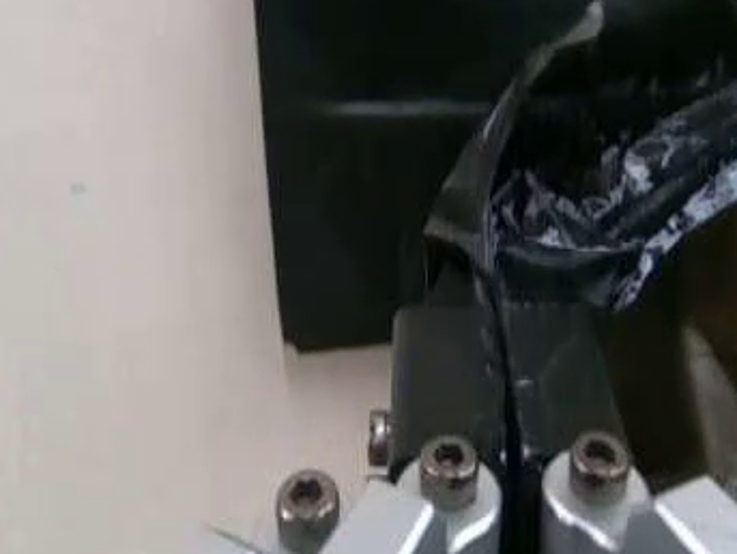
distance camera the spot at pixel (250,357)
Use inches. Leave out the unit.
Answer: 18.6
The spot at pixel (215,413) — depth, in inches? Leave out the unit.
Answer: 18.9
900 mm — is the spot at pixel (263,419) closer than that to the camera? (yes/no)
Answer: yes
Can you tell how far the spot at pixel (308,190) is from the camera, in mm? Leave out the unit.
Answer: 411
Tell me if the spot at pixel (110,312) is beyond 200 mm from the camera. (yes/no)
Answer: yes
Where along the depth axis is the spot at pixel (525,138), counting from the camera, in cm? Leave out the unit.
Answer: 13.7
